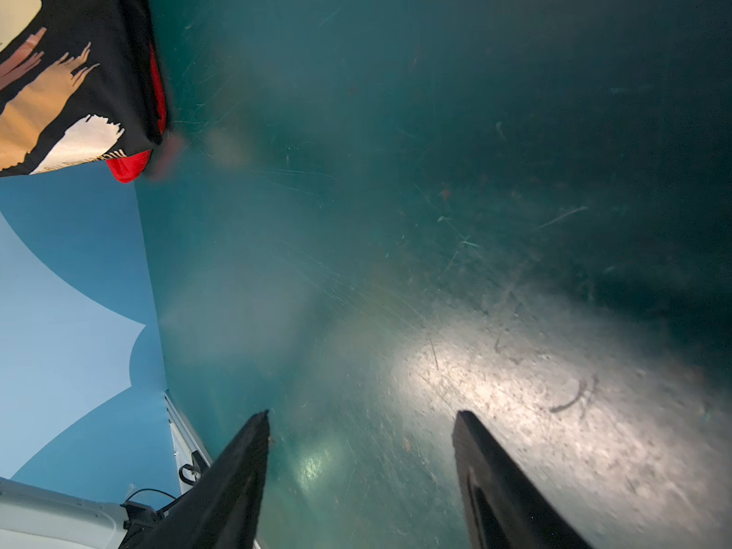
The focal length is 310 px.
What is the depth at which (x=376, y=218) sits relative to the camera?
0.551 feet

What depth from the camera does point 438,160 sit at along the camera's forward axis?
13.6 centimetres

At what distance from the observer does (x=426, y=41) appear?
0.423 feet

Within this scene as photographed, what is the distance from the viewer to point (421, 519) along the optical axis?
0.624 ft

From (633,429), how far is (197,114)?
391 millimetres

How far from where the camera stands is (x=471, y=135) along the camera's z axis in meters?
0.12

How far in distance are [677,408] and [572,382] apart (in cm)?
2.7

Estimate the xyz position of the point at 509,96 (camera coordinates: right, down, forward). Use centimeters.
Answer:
(5.3, -6.2, 11.2)

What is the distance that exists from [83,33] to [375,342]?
1.469 ft

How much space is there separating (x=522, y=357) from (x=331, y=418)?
0.16 meters

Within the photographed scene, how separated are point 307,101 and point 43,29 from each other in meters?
0.36

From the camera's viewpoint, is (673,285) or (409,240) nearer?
(673,285)

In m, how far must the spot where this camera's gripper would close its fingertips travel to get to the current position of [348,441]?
0.15

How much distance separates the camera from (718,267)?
0.09 meters

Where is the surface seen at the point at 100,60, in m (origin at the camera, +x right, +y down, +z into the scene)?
(-0.303, -0.228, 0.329)

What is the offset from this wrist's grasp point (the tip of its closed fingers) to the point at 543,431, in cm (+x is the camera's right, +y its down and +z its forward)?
(7.5, 1.3, 3.3)

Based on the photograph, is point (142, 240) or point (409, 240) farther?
point (142, 240)

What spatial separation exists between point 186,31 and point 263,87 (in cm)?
16.0

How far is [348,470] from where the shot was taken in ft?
0.77

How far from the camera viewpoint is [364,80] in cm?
15.5

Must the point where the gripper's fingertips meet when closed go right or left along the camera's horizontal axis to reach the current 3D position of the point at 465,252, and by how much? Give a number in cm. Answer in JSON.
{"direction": "right", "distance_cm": 4.8}

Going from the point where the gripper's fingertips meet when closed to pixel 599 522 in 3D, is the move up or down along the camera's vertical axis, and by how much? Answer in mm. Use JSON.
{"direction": "down", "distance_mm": 41}

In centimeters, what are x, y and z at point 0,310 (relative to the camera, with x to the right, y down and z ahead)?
(-64.5, 5.9, 52.4)

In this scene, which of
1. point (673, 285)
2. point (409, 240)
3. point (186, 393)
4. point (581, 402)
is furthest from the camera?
point (186, 393)

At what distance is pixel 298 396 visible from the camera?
0.877 feet

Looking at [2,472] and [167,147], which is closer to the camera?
[167,147]

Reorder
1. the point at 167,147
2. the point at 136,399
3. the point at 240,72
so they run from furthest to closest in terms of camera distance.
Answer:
the point at 136,399, the point at 167,147, the point at 240,72
